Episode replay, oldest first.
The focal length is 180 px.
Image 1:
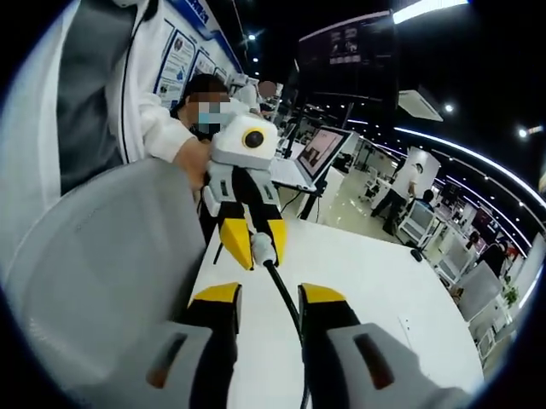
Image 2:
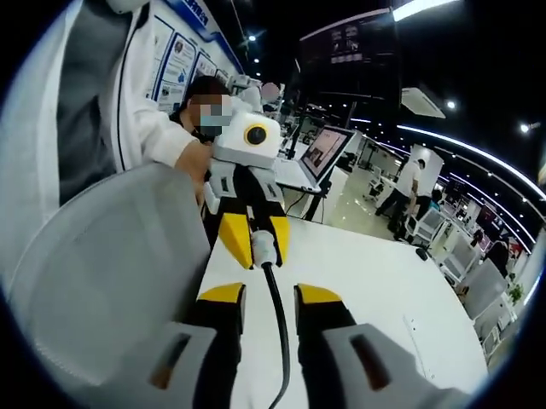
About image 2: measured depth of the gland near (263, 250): 14.8 cm.
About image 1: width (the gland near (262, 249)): 1.9 cm.
